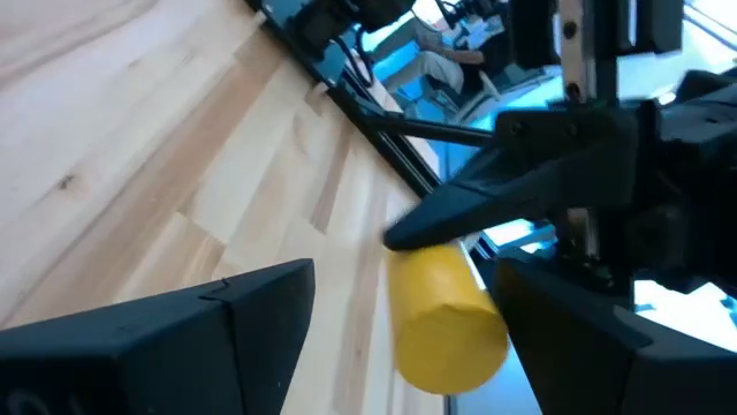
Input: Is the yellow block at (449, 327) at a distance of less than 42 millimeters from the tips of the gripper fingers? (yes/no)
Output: Yes.
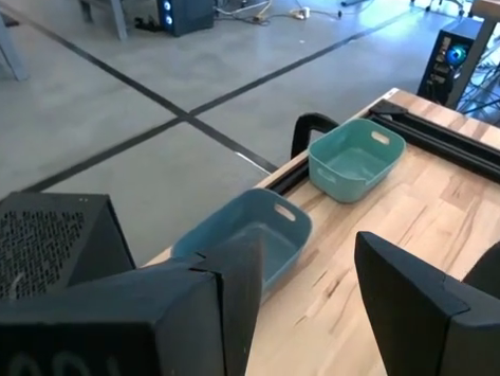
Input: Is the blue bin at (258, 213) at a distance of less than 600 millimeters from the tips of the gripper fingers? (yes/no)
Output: Yes.
